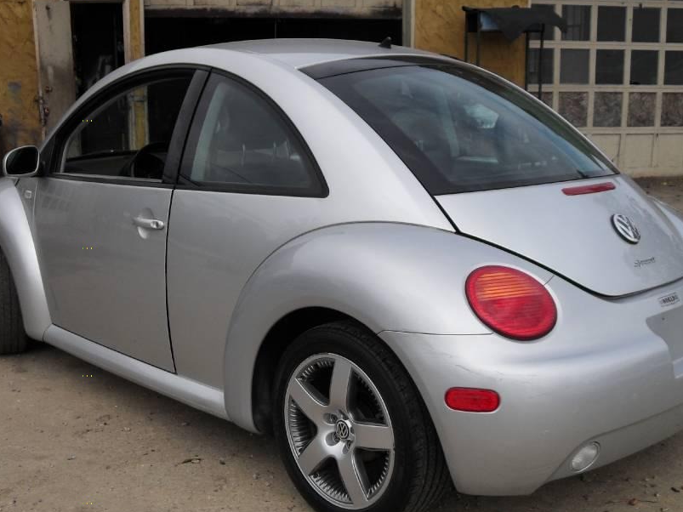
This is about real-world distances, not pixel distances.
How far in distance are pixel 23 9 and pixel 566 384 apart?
988cm

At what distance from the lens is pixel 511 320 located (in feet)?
8.71

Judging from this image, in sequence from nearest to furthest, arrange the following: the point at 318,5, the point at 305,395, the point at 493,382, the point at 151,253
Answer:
1. the point at 493,382
2. the point at 305,395
3. the point at 151,253
4. the point at 318,5

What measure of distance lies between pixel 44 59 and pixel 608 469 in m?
8.78

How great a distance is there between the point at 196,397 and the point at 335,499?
76 cm

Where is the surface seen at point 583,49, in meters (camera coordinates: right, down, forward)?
(3.26, -2.79, 12.67)

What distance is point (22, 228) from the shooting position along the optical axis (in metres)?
4.47

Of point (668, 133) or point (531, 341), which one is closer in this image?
point (531, 341)

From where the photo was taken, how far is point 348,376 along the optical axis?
2901 millimetres

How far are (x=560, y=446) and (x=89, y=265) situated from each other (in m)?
2.23

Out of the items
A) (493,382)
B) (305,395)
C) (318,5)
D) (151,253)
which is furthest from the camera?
(318,5)

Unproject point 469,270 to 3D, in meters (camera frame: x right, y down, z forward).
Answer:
(0.38, 0.04, 2.73)

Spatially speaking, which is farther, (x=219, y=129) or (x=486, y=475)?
(x=219, y=129)

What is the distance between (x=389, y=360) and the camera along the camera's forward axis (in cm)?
279

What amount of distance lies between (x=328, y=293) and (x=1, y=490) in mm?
1481

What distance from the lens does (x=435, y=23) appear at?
38.4 ft

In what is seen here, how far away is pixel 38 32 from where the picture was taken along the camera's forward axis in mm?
10463

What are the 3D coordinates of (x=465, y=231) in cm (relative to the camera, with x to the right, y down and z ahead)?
(38, -7, 287)

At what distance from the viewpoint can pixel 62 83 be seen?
1065 cm

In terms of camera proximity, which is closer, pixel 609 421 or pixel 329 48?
pixel 609 421

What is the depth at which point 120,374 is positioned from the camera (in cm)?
392

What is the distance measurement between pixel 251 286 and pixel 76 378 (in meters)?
1.80

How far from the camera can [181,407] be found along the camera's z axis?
13.8 ft
